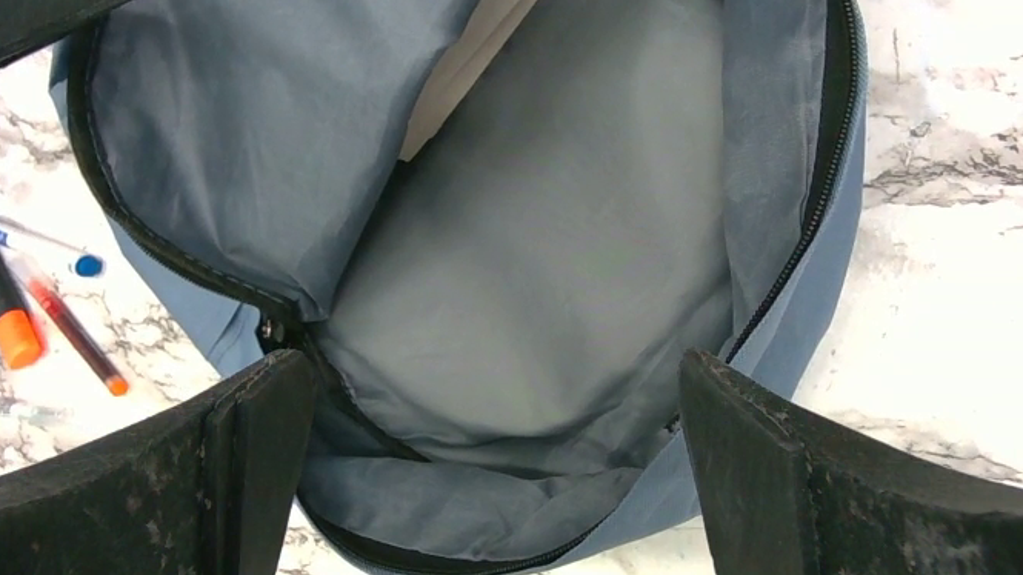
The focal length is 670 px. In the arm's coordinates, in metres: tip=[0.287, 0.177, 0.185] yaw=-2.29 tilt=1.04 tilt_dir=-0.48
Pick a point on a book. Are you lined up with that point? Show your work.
Book: at (491, 23)
Going straight down, the gripper lands at: (635, 363)
Offset right in the image ≈ -0.052 m
Offset up in the image ≈ 0.149 m
Image right, in the arm's axes = (cos(yaw), sin(yaw)) = (cos(-2.29), sin(-2.29)) = (-0.659, -0.752)
Image up, in the arm's axes = (-sin(yaw), cos(yaw)) = (0.752, -0.659)
Move = offset right · image right + offset up · image up = -0.052 · (-0.659, -0.752) + 0.149 · (0.752, -0.659) = (0.146, -0.059) m
Goal = tip + move = (0.287, 0.177) + (0.146, -0.059) = (0.433, 0.118) m
Distance to move = √(0.146² + (-0.059)²) = 0.157 m
Lined up (within 0.02 m)? 0.157 ≥ 0.02, so no
